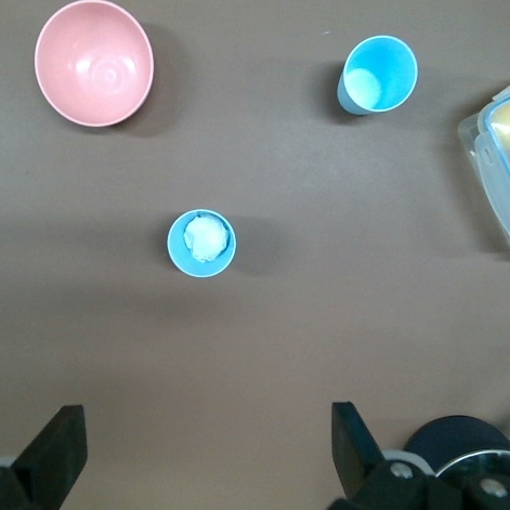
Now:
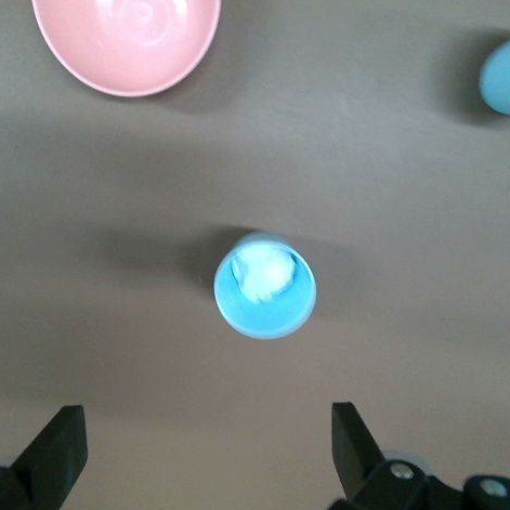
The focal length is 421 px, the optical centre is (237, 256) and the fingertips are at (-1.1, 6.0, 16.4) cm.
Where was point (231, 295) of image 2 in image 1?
[185, 259]
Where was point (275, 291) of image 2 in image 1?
[215, 253]
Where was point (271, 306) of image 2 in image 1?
[213, 263]
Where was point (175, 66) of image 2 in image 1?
[131, 103]
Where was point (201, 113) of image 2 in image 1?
[153, 136]
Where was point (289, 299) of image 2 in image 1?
[226, 257]
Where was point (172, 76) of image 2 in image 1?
[130, 109]
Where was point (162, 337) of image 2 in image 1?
[142, 304]
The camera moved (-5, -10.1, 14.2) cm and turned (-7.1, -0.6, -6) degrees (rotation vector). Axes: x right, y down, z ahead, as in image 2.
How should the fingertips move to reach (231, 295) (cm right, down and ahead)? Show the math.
Match in image 1: (185, 259)
Lens distortion: small
With the camera's turn undone = (185, 259) rotated by (7.1, 0.6, 6) degrees = (192, 201)
Parallax in y = 201 − 295 = -94 px
Pixels from centre = 201 − 256 = -55 px
Depth = (focal length × move down − pixels from centre × move ahead) / parallax = (421 × (-10.1) − (-55) × 14.2) / (-94) = (-4252.1 − (-781)) / (-94) = -3471.1 / (-94) = 36.9 cm
Right of the camera = (x − centre x) × depth / focal length = (231 − 237) × 36.9 / 421 = -0.5 cm
Down from the camera = (y − centre y) × depth / focal length = (295 − 256) × 36.9 / 421 = 3.4 cm
From the fingertips = (right, down, depth) − fingertips = (-0.5, 3.4, 36.9) − (-1.1, 6.0, 16.4) = (0.6, -2.6, 20.5) cm
If I closed now, would that point be between the fingertips? no
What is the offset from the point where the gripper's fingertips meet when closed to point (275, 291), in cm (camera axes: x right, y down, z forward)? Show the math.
Match in image 1: (215, 253)
Lens distortion: small
With the camera's turn undone = (215, 253) rotated by (7.1, 0.6, 6) degrees = (222, 199)
Parallax in y = 199 − 291 = -92 px
Pixels from centre = 199 − 256 = -57 px
Depth = (focal length × move down − pixels from centre × move ahead) / parallax = (421 × (-10.1) − (-57) × 14.2) / (-92) = (-4252.1 − (-809.4)) / (-92) = -3442.7 / (-92) = 37.4 cm
Right of the camera = (x − centre x) × depth / focal length = (275 − 237) × 37.4 / 421 = 3.4 cm
Down from the camera = (y − centre y) × depth / focal length = (291 − 256) × 37.4 / 421 = 3.1 cm
From the fingertips = (right, down, depth) − fingertips = (3.4, 3.1, 37.4) − (-1.1, 6.0, 16.4) = (4.5, -2.9, 21.0) cm
If I closed now, would that point be between the fingertips? no
